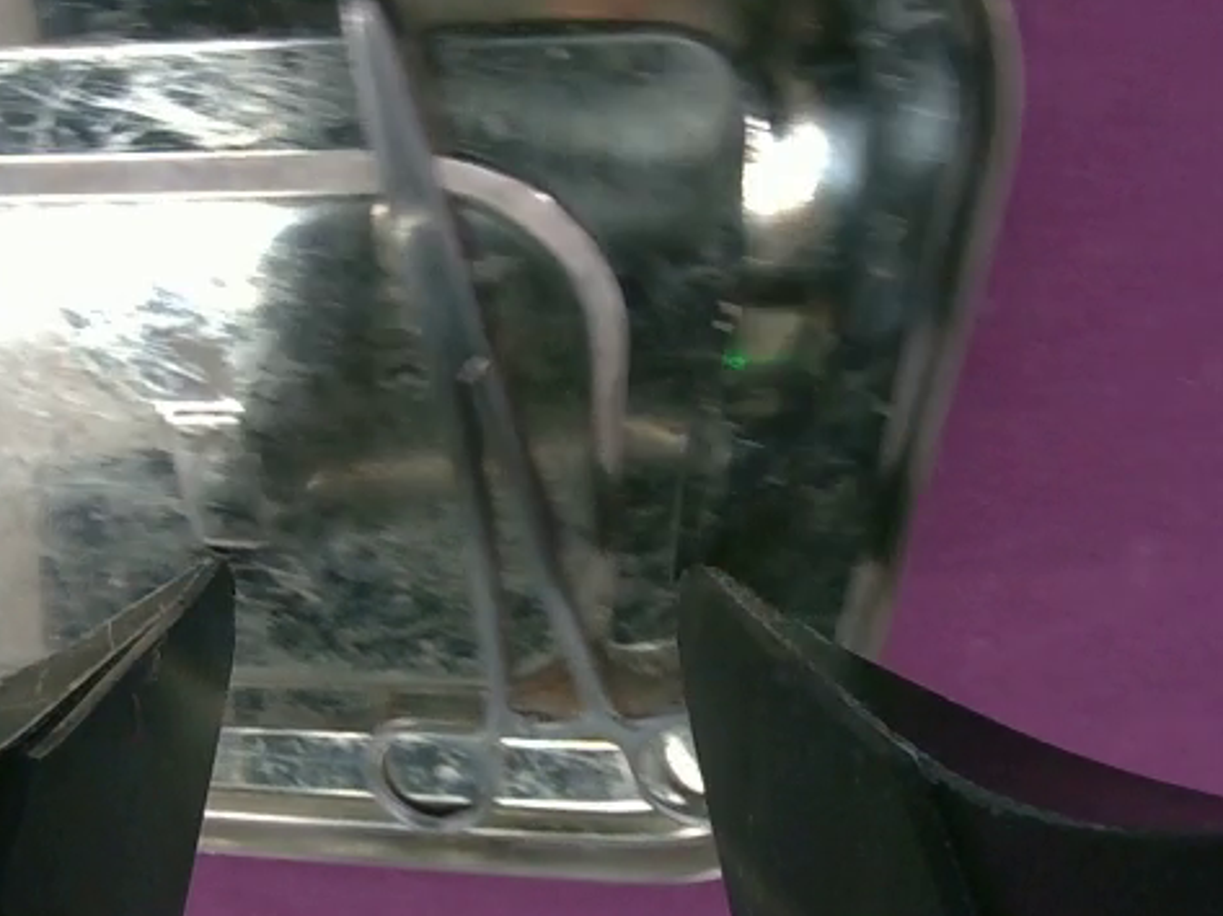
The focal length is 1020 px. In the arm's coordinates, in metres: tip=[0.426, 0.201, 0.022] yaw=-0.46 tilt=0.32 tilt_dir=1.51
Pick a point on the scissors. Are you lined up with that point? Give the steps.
Scissors: at (417, 221)
Going straight down, the gripper lands at: (458, 566)
Error right in the picture ≈ -0.004 m
Error up in the picture ≈ 0.055 m
Picture right, in the arm's axes = (cos(yaw), sin(yaw)) = (cos(-0.46), sin(-0.46)) = (0.896, -0.444)
Picture up, in the arm's axes = (-sin(yaw), cos(yaw)) = (0.444, 0.896)
Move = error right × picture right + error up × picture up = -0.004 × (0.896, -0.444) + 0.055 × (0.444, 0.896) = (0.021, 0.051) m
New position = tip + move = (0.426, 0.201) + (0.021, 0.051) = (0.447, 0.252) m
Length of the move = √(0.021² + 0.051²) = 0.055 m
Lined up (within 0.02 m)? 0.055 ≥ 0.02, so no
